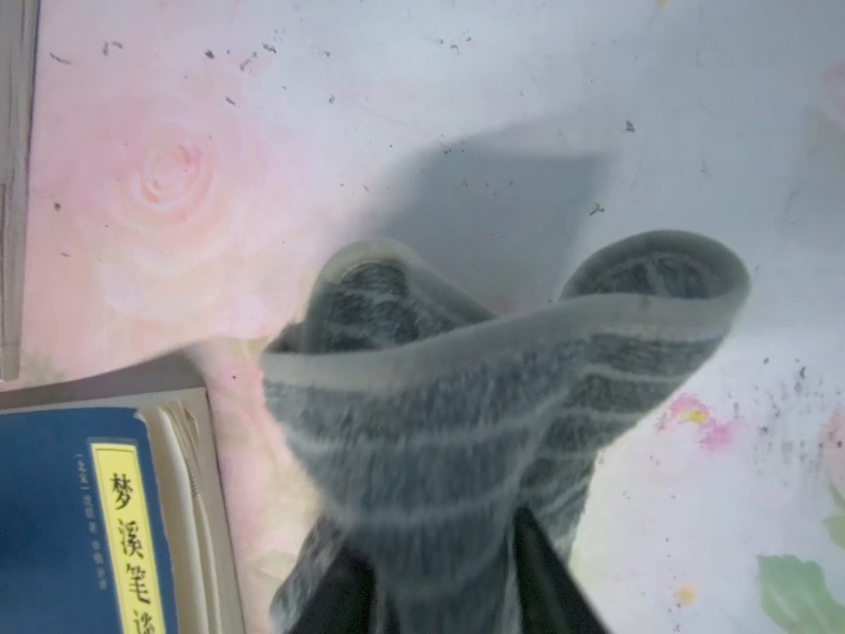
What's the along-axis gap between the gripper tips and the book seen at (48, 513)? Use meters. Digits only.
Answer: 0.04
Which way to the book seen at (48, 513) from the tool tip, left or right?
Answer: left
